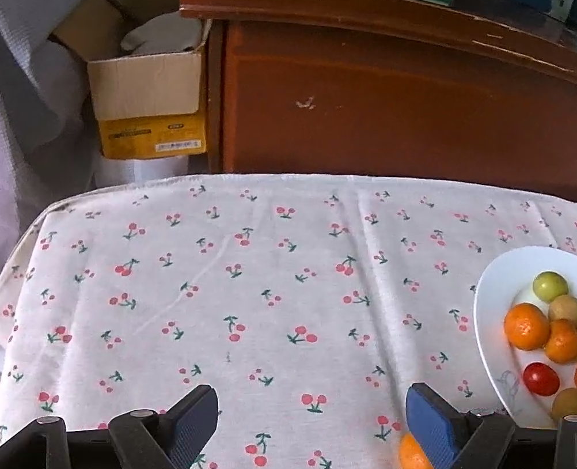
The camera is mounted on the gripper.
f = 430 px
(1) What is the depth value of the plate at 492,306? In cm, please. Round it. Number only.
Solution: 27
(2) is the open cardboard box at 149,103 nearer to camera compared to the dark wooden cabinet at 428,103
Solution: Nope
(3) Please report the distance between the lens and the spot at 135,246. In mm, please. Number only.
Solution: 298
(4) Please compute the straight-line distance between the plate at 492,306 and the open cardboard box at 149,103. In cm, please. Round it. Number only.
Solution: 39
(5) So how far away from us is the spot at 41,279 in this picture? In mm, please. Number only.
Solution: 267
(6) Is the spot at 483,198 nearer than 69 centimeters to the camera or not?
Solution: Yep
